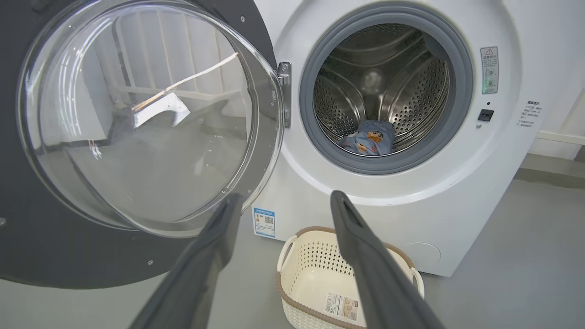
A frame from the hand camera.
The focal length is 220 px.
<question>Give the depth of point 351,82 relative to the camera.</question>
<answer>70.2 centimetres</answer>
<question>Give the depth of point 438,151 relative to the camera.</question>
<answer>44.1 centimetres</answer>
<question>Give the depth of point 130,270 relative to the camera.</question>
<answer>26.2 centimetres</answer>
